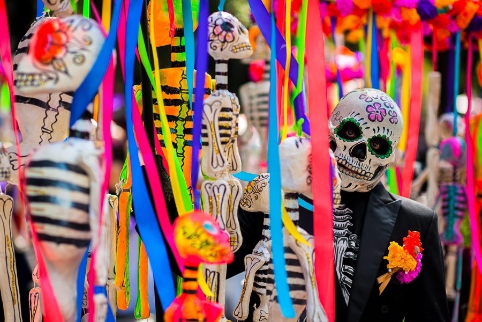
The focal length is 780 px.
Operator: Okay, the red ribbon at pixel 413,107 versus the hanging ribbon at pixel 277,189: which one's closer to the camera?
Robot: The hanging ribbon.
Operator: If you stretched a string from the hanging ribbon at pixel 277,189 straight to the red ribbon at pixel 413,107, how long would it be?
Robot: 91 cm.
